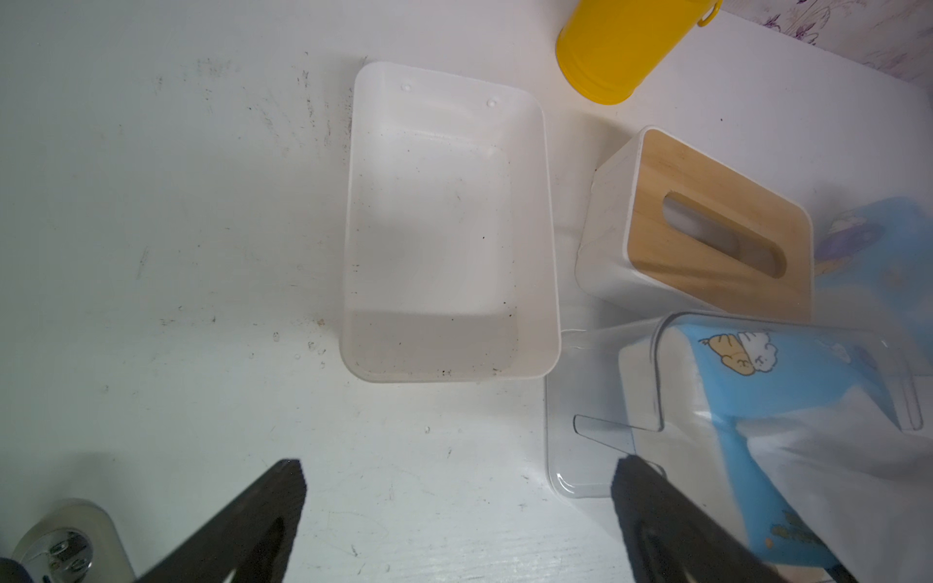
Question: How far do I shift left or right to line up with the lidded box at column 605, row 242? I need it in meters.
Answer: Right by 0.108 m

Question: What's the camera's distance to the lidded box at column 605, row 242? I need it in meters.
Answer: 0.243 m

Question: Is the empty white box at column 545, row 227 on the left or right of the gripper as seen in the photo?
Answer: Right

